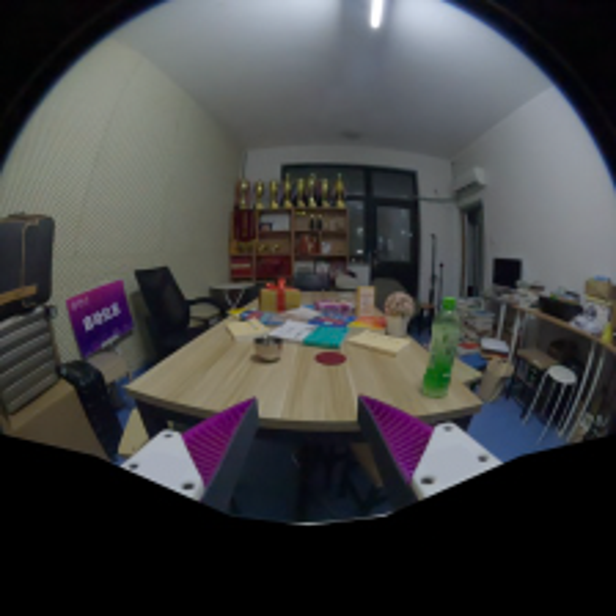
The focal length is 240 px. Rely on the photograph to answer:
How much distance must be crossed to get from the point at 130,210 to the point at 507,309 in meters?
4.030

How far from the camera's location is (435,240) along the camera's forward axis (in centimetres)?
352.4

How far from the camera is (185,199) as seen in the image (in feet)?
7.099

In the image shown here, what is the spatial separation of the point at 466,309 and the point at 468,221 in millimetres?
2020

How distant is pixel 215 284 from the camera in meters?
3.186

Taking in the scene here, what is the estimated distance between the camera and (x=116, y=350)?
1396 mm

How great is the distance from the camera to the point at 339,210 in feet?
11.218

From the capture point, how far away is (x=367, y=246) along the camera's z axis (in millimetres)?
3645

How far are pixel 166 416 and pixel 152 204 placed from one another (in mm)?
1996

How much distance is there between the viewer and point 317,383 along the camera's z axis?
0.552m

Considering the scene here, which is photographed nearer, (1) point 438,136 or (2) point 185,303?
(2) point 185,303

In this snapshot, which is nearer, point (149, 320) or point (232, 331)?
point (232, 331)

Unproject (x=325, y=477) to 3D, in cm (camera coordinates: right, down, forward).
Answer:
(8.8, 92.3, 105.7)

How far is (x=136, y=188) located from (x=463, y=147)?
433.2cm

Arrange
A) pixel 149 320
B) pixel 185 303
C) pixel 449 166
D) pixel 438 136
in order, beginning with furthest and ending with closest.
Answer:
pixel 449 166
pixel 438 136
pixel 185 303
pixel 149 320

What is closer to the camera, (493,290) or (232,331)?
(232,331)

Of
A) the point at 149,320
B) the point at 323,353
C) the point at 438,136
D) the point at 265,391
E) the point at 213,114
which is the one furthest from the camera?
the point at 438,136

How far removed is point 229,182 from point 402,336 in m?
3.403

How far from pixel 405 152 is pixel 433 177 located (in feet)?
2.105

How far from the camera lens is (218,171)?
274.3 cm

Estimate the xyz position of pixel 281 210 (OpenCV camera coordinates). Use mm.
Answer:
(-429, -1493, 3507)

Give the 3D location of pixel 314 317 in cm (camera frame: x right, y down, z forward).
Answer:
(2.4, 4.9, 108.7)

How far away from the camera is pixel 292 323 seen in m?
0.996
